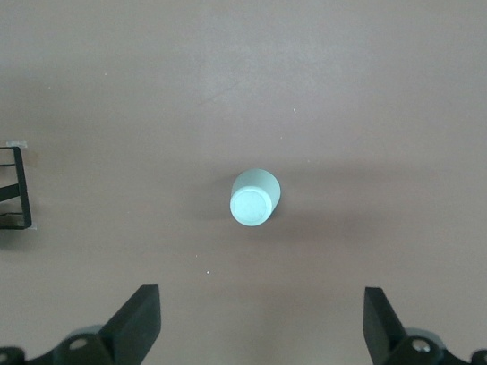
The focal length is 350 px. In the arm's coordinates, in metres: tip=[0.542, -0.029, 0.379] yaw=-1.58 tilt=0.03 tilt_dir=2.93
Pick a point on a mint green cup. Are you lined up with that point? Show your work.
Mint green cup: pixel (254, 196)
Spot straight below the gripper: (280, 172)
Error right in the picture ≈ -0.034 m
Error up in the picture ≈ -0.019 m
Picture right, in the arm's axes = (cos(yaw), sin(yaw)) = (cos(-1.58), sin(-1.58)) = (-0.009, -1.000)
Picture up, in the arm's axes = (-sin(yaw), cos(yaw)) = (1.000, -0.009)
Move = error right · picture right + error up · picture up = -0.034 · (-0.009, -1.000) + (-0.019) · (1.000, -0.009) = (-0.019, 0.034) m
Target = tip + move = (0.542, -0.029) + (-0.019, 0.034) = (0.523, 0.005) m
Distance to move = √((-0.019)² + 0.034²) = 0.039 m
Lined up (within 0.02 m)? 0.039 ≥ 0.02, so no
